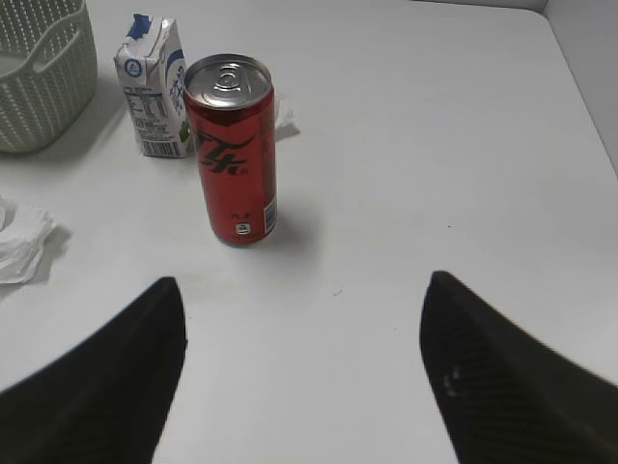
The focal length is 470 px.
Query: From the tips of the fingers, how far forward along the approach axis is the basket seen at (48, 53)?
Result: 32.3 cm
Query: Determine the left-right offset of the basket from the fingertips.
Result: 20.8 cm to the left
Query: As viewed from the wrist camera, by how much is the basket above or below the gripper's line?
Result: 3.1 cm up
